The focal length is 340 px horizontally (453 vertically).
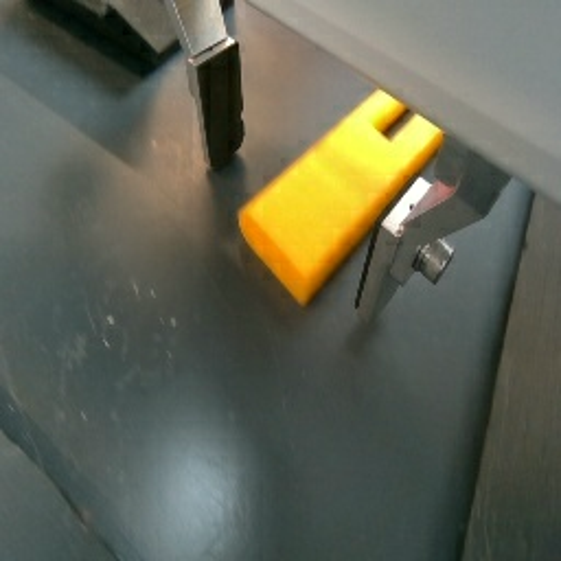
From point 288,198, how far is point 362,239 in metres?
0.039

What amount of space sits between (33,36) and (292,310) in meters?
0.211

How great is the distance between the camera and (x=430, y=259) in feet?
0.374

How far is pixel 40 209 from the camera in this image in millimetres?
153

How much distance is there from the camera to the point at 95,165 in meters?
0.167

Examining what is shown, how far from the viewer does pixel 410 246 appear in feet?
0.366

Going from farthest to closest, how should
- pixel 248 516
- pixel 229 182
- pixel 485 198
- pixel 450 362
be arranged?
pixel 229 182 → pixel 450 362 → pixel 248 516 → pixel 485 198

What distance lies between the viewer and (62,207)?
155mm

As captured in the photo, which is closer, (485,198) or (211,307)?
(485,198)

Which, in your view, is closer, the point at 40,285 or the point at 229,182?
the point at 40,285

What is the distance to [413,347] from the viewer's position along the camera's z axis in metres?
0.136

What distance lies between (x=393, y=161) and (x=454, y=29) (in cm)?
10.4

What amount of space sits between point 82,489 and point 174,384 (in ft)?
0.120

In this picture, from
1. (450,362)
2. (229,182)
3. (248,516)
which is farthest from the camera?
(229,182)

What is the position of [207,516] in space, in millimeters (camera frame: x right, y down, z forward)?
(-21, 55, 106)

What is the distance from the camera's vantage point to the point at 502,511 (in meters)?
0.098

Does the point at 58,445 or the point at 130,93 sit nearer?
the point at 58,445

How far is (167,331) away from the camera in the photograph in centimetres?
13.2

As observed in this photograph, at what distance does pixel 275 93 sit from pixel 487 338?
5.75 inches

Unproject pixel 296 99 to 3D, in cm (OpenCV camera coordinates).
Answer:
(1.3, -7.9, 19.8)

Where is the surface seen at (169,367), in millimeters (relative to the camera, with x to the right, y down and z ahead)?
(-38, 24, 126)

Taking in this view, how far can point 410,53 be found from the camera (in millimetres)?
64

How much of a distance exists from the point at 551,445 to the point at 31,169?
222 mm
